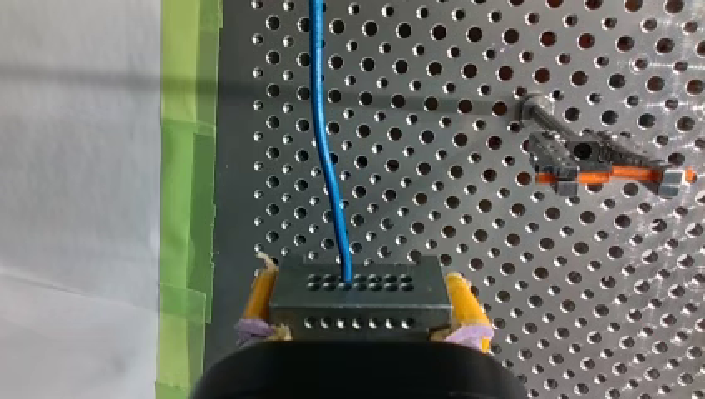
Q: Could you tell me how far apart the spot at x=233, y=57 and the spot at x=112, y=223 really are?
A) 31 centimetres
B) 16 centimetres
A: B)
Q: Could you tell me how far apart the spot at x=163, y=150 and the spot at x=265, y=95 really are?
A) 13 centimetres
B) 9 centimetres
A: B)
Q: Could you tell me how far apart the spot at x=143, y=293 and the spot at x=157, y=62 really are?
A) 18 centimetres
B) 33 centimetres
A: A)
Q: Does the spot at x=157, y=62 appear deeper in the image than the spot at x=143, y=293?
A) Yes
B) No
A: B)
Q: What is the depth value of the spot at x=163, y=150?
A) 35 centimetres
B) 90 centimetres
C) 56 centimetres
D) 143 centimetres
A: A)
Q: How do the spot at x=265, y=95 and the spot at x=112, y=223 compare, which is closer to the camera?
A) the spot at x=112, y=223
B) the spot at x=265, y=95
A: B)
